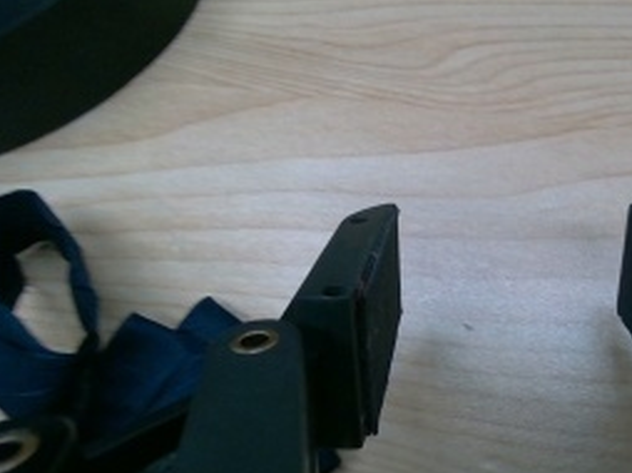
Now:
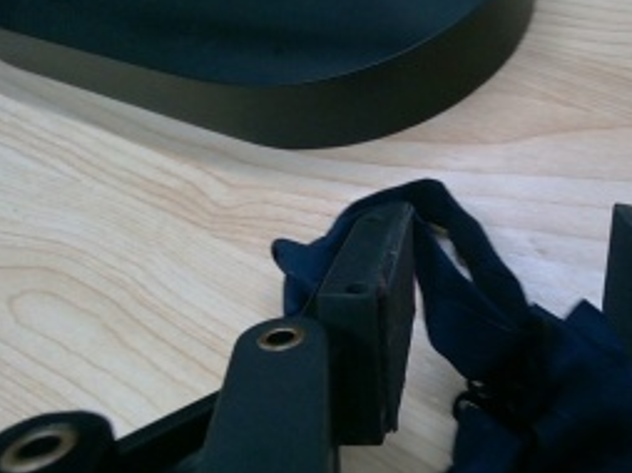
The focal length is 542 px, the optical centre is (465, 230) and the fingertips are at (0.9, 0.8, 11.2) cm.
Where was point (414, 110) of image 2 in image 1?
[54, 113]
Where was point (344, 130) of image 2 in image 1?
out of view
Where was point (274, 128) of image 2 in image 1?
out of view
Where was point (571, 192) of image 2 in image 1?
[218, 181]
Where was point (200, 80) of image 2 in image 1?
out of view
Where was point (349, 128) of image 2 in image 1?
out of view
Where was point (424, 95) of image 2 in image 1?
[65, 92]
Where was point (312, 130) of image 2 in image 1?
out of view
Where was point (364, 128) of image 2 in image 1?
out of view
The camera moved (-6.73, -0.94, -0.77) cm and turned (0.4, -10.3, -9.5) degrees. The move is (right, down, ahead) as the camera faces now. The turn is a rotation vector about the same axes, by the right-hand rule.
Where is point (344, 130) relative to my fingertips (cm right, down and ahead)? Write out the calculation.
Match in image 1: out of view, so can't triangulate
Depth by eye ~ 17.8 cm
Right of the camera = (x - centre x) * depth / focal length = (344 - 465) * 17.8 / 542 = -4.0 cm
Down from the camera = (y - centre y) * depth / focal length = (130 - 230) * 17.8 / 542 = -3.3 cm
From the fingertips = (right, down, depth) - fingertips = (-4.0, -3.3, 17.8) - (0.9, 0.8, 11.2) = (-4.9, -4.1, 6.6) cm
Would closing now pinch that exact spot? no
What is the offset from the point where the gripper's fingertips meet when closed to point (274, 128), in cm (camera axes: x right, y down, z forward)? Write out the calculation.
Match in image 1: out of view, so can't triangulate
Depth by eye ~ 17.8 cm
Right of the camera = (x - centre x) * depth / focal length = (274 - 465) * 17.8 / 542 = -6.3 cm
Down from the camera = (y - centre y) * depth / focal length = (128 - 230) * 17.8 / 542 = -3.3 cm
From the fingertips = (right, down, depth) - fingertips = (-6.3, -3.3, 17.8) - (0.9, 0.8, 11.2) = (-7.2, -4.1, 6.6) cm
Would closing now pinch that exact spot? no
